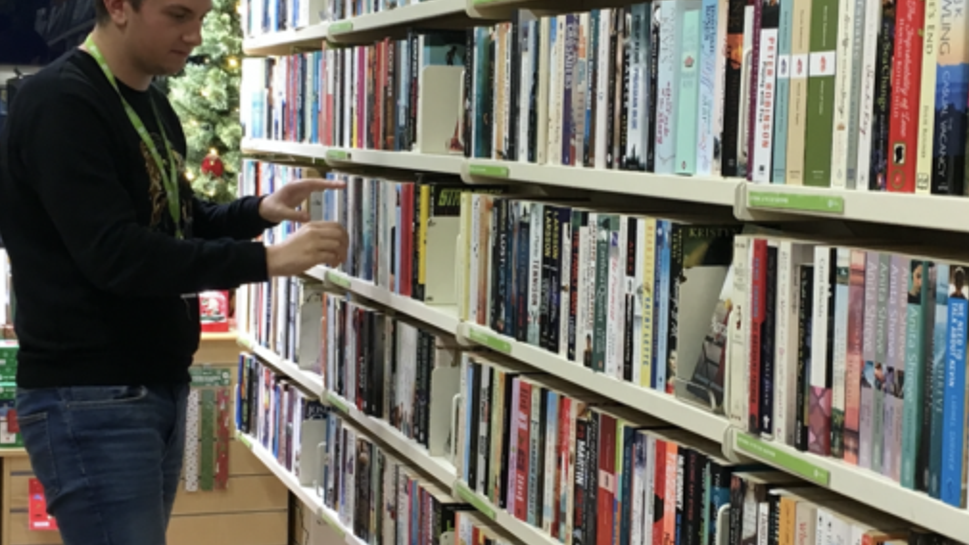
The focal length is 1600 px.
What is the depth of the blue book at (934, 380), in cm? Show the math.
Edges: (940, 262), (928, 492)
Real size ≈ 22.7 cm
Size in pixels = √((940 − 928)² + (492 − 262)²) = 230 px
Depth = focal length × real size ÷ size in pixels = 1600 × 22.7 ÷ 230 = 157.9 cm
